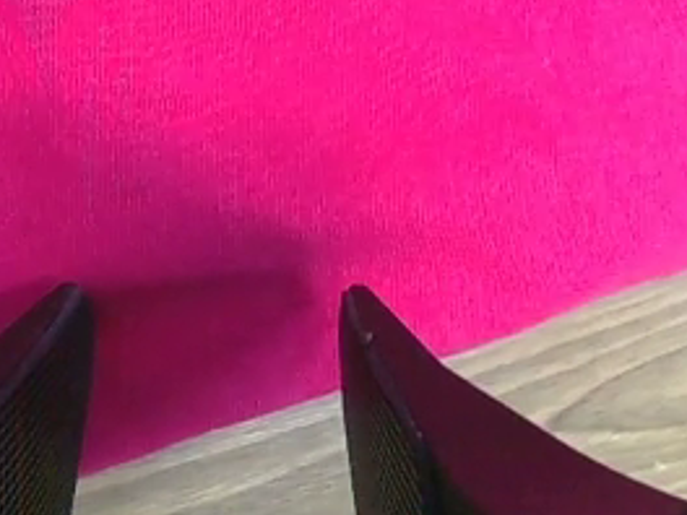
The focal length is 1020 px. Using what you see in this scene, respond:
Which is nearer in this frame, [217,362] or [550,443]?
[550,443]

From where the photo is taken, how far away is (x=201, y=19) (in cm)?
14.5

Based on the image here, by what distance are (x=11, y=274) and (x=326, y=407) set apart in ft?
0.208

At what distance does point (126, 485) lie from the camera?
6.64 inches

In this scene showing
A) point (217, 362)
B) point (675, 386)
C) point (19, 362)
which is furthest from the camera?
point (675, 386)

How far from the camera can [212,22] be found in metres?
0.146

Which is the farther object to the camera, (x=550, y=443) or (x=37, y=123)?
(x=37, y=123)

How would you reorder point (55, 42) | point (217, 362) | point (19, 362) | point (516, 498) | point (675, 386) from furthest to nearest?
point (675, 386) > point (217, 362) > point (55, 42) > point (19, 362) > point (516, 498)

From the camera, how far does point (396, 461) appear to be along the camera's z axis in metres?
0.086

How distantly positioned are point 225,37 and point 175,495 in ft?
0.256

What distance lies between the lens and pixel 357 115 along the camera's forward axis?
162mm

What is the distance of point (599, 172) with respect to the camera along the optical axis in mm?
188

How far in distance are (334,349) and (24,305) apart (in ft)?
0.179

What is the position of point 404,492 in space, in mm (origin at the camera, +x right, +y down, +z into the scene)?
(4, 17, 78)

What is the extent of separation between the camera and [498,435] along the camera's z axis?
0.303 ft

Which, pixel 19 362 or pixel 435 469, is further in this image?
pixel 19 362

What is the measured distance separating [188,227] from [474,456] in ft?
0.259

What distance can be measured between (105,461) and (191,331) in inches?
0.97

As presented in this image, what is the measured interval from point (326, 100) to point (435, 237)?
0.033 m

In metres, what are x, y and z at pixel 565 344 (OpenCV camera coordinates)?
(0.043, 0.017, 0.203)

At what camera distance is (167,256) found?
154mm

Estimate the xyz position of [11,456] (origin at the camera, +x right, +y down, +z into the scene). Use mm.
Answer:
(-31, 19, 94)

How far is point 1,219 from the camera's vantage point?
140 mm
